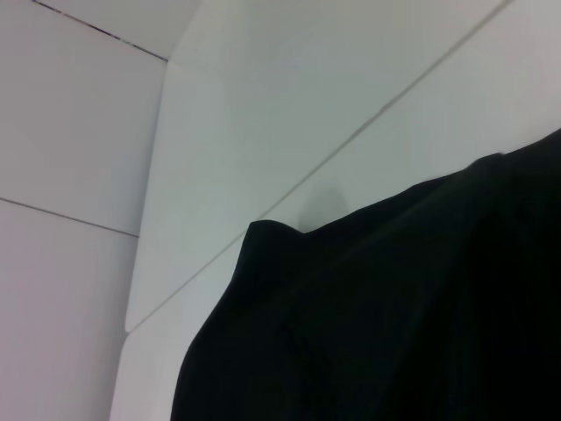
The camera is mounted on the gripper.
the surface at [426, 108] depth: 336 millimeters.
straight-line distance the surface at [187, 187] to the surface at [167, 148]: 189 millimeters.
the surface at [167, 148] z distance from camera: 909 millimeters.
